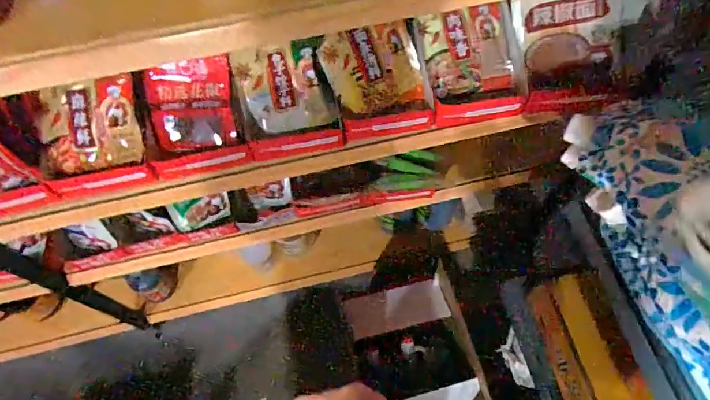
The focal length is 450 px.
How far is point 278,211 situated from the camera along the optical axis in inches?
39.30

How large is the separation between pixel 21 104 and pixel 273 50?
1.227ft

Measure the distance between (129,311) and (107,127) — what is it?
74.5 centimetres

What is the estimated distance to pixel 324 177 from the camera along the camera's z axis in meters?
1.002

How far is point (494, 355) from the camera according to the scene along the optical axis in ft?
3.045

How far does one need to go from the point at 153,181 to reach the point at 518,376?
76.4 centimetres

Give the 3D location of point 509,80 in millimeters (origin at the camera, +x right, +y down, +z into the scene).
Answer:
(273, -212, 802)

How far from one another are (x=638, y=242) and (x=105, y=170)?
0.759 meters

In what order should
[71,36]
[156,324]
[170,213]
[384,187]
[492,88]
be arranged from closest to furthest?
1. [71,36]
2. [492,88]
3. [170,213]
4. [384,187]
5. [156,324]

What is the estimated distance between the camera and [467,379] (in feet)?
3.286

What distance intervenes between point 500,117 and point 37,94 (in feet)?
2.454

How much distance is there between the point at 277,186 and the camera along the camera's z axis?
959 millimetres

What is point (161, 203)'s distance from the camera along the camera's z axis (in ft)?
2.896

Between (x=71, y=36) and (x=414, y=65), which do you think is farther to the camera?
(x=414, y=65)

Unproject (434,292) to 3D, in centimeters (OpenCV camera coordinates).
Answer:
(19.5, 22.6, 111.2)

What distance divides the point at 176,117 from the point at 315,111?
0.748ft

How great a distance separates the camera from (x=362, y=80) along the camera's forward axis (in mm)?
750

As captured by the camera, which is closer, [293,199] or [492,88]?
[492,88]

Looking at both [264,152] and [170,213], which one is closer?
[264,152]

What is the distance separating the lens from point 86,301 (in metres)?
1.187

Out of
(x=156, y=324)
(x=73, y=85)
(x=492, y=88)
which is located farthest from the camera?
(x=156, y=324)

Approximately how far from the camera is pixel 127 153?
72.3 centimetres

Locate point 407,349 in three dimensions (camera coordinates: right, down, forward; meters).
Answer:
(0.118, 0.337, 1.024)
